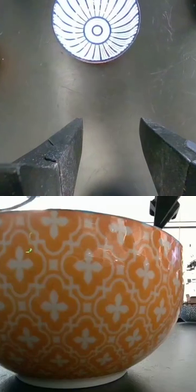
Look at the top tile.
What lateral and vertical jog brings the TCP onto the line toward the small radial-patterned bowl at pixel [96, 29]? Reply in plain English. Aiming the tool tip at the small radial-patterned bowl at pixel [96, 29] without moving forward requires 0.013 meters left and 0.059 meters up.
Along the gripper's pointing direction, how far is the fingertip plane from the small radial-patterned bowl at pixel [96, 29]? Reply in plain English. Projected onto the approach axis, the distance from the fingertips to the small radial-patterned bowl at pixel [96, 29] comes to 0.210 meters.
